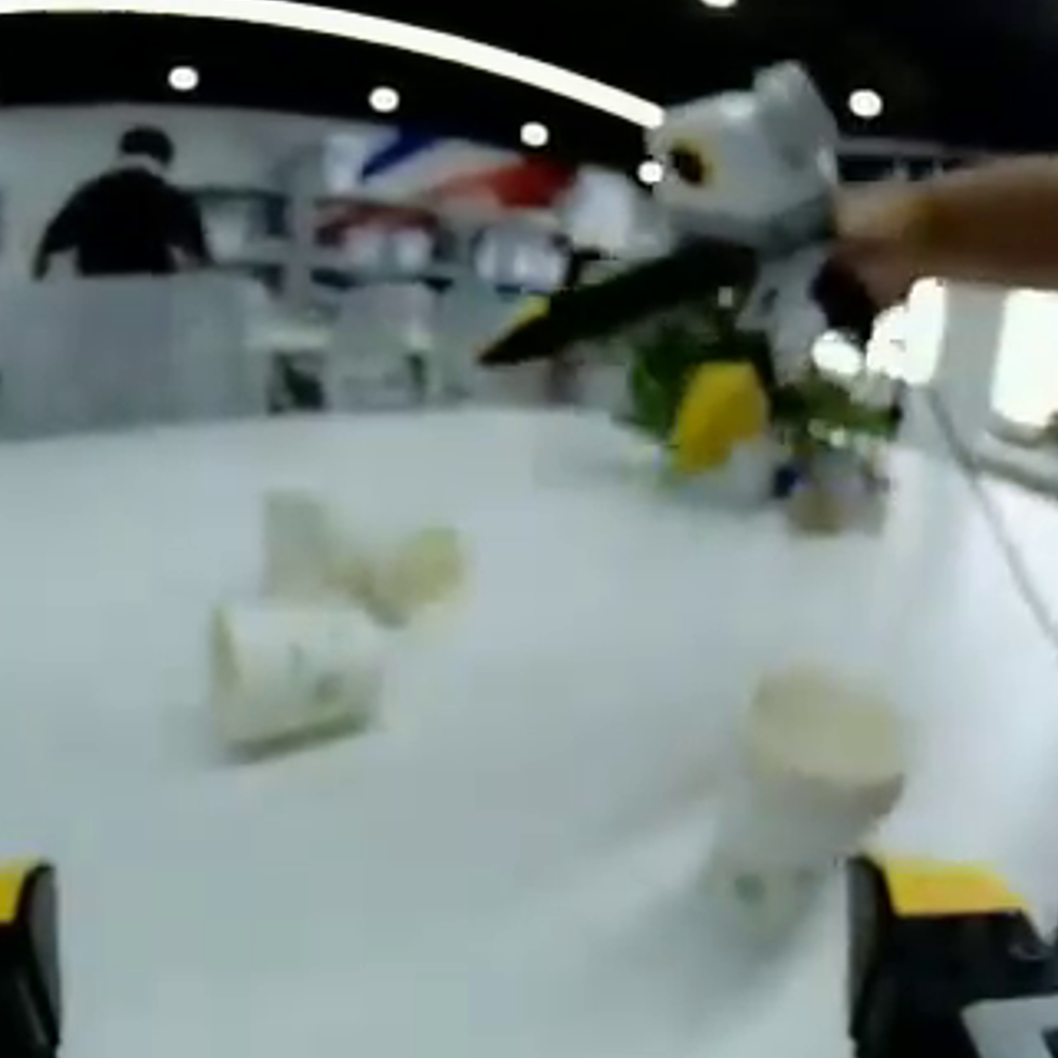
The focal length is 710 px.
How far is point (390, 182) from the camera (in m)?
5.155
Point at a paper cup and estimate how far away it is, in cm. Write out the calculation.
Pixel: (291, 664)
Edges: (212, 677), (380, 677)
Apparent size = 380 - 212 = 168 px
Physical size ≈ 8.5 cm
Depth = focal length * physical size / apparent size = 710 * 8.5 / 168 = 35.9 cm
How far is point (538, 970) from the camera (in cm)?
22.9
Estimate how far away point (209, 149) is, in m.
4.365
